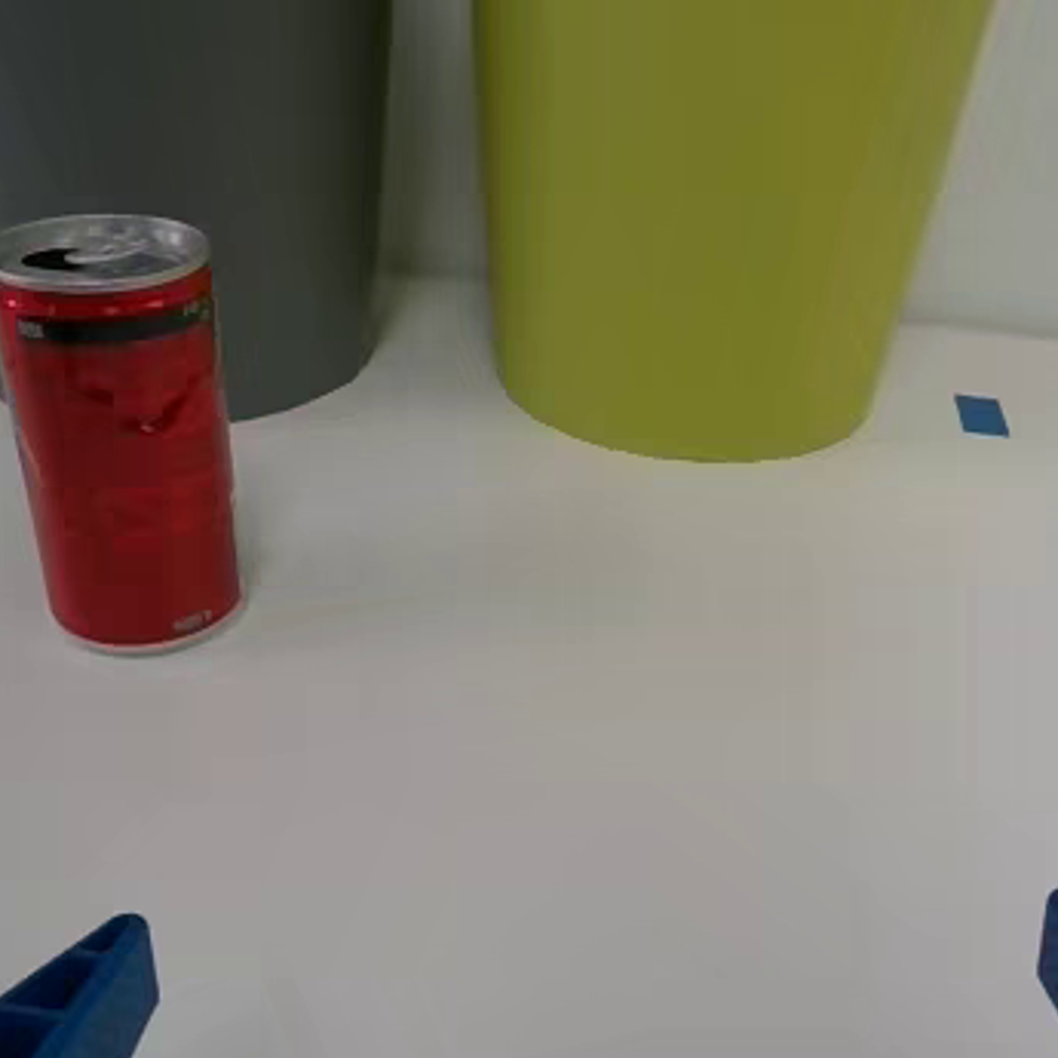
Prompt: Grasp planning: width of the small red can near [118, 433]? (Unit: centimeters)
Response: Around 5 centimeters across.

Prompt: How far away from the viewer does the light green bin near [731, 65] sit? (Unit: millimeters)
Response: That's 361 millimeters.

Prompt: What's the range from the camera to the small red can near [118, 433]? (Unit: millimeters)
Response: Roughly 286 millimeters.

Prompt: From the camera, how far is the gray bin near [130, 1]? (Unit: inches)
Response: Its depth is about 14 inches.

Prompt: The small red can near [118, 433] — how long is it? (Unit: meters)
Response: About 0.11 meters, I think.

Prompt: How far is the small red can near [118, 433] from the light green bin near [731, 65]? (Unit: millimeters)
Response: About 210 millimeters apart.

